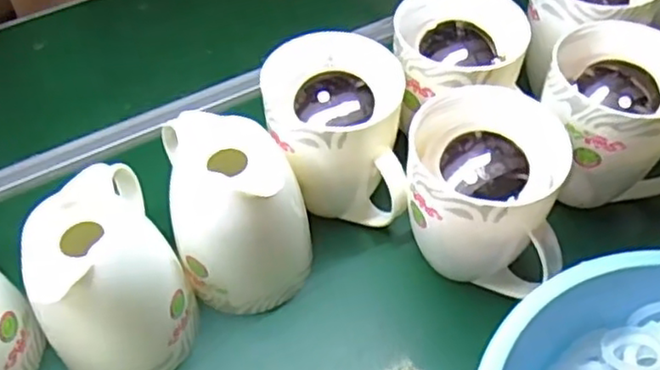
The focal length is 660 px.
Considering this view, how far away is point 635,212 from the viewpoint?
826 mm

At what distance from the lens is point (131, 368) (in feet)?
2.170

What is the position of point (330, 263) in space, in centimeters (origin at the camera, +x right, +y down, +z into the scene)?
(0.0, 9.3, 78.2)

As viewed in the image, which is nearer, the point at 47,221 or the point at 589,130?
the point at 47,221

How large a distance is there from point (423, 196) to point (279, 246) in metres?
0.160

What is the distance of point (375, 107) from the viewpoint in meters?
0.712

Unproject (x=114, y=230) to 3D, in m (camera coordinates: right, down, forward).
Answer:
(-0.197, 0.041, 0.603)

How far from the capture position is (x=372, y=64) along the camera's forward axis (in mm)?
732

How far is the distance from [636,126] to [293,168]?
350mm

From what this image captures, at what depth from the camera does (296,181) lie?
698 millimetres

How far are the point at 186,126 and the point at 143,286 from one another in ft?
0.550

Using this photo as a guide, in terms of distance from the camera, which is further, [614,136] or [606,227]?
[606,227]

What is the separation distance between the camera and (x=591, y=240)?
82.3 centimetres

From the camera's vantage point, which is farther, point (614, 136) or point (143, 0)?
point (143, 0)

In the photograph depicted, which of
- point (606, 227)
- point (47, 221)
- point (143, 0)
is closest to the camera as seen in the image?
point (47, 221)

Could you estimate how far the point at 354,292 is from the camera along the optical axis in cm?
75.6

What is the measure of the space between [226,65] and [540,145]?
537 mm

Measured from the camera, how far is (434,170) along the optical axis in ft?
2.154

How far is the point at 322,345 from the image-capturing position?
72.2cm

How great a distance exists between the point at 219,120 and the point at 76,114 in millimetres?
379

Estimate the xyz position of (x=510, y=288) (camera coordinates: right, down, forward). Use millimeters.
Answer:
(204, 116, 745)

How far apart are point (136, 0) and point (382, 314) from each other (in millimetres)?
695

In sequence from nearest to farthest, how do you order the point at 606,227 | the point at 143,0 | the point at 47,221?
the point at 47,221 → the point at 606,227 → the point at 143,0
